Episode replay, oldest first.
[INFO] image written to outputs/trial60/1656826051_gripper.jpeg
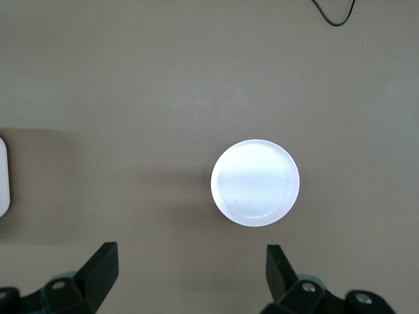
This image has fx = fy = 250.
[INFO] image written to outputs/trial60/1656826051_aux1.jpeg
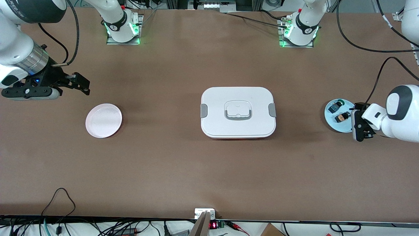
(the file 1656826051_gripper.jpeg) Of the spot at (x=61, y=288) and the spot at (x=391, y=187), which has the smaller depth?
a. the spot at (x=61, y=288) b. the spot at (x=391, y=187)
a
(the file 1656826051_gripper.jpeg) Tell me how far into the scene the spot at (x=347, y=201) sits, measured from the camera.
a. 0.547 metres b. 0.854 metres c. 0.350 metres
a
